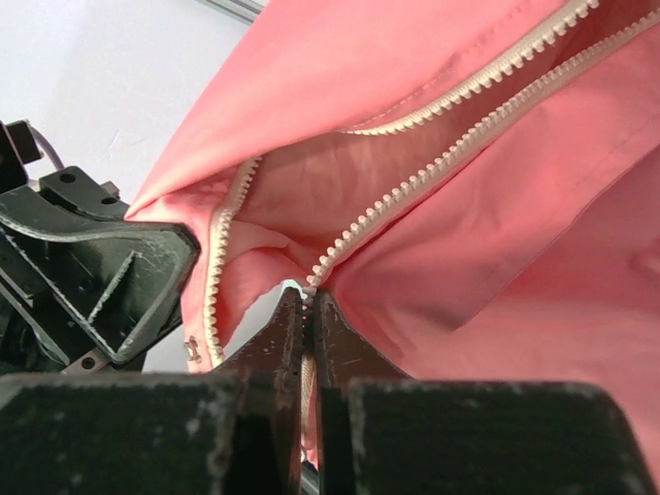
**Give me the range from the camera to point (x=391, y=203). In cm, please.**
15.1

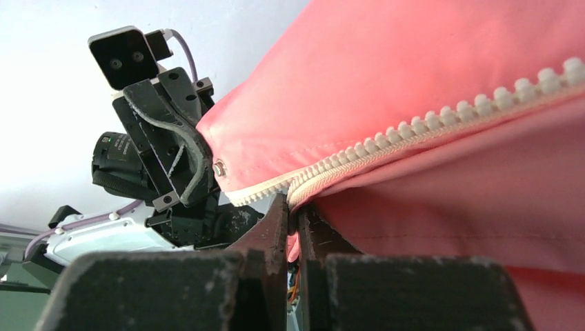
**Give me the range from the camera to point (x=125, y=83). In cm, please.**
25.3

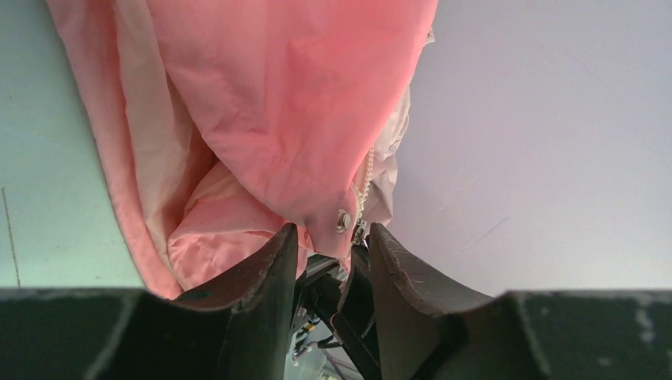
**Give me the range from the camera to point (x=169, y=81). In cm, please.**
13.9

